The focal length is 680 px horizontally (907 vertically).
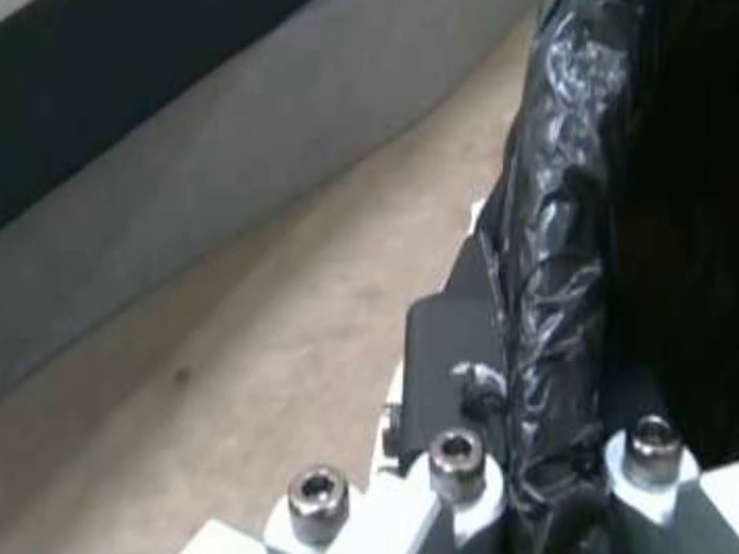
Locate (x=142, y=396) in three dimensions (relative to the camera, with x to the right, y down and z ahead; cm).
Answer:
(-23.6, 9.4, 72.6)

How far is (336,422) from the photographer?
2.109ft

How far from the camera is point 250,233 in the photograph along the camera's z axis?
0.850 m

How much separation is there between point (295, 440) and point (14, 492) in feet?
0.940

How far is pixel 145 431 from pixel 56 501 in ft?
0.303

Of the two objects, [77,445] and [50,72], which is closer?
[50,72]

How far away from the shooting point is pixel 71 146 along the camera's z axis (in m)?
0.649

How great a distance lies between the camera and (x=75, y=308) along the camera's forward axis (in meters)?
0.765

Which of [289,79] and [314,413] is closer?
[314,413]

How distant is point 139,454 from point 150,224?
7.85 inches

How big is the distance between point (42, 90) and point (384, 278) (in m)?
0.352

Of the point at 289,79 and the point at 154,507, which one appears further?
the point at 289,79

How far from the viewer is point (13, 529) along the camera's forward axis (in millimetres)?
659

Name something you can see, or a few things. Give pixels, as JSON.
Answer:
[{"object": "black liner", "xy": [560, 243]}]

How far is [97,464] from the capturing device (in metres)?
0.684

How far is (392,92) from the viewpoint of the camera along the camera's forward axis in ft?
3.000

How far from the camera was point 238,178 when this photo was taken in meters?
0.814

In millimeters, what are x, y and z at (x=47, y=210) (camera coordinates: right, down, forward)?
(-312, -48, 682)
